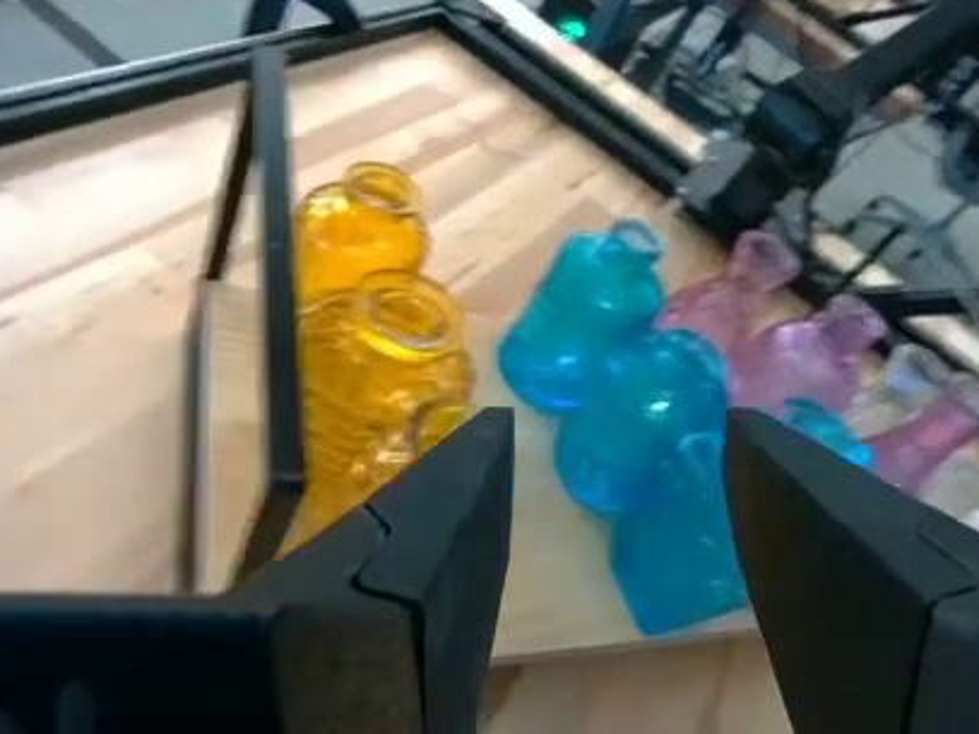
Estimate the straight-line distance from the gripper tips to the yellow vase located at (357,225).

25.9 cm

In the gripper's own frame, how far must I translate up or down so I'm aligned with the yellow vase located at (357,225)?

down by 2.7 cm

